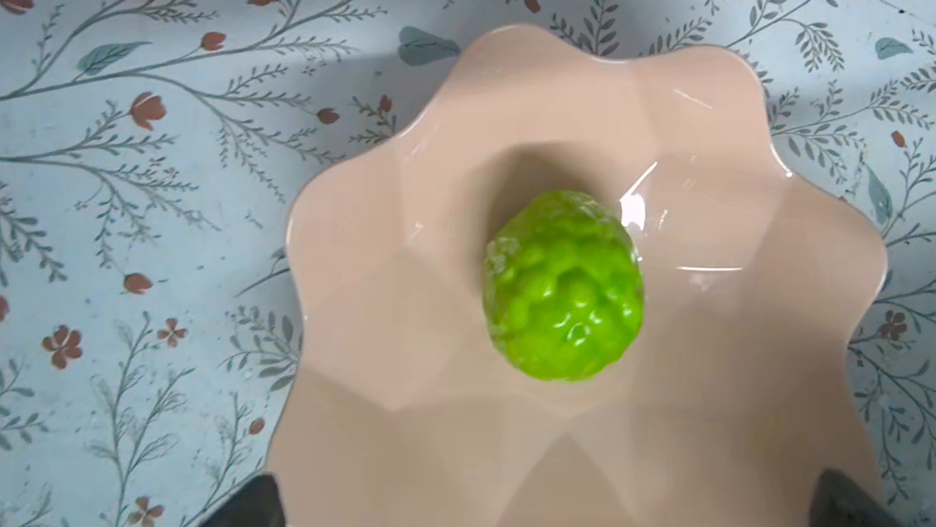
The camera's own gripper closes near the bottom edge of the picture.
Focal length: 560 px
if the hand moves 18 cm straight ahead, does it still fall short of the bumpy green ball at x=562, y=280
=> No.
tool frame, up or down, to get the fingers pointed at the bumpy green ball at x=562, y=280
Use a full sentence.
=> For pointing at the bumpy green ball at x=562, y=280, the required vertical shift in the end effector's frame is down.
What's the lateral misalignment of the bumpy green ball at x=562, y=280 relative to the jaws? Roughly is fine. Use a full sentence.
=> The TCP must translate sideways to align with the bumpy green ball at x=562, y=280, by 1 cm to the right.
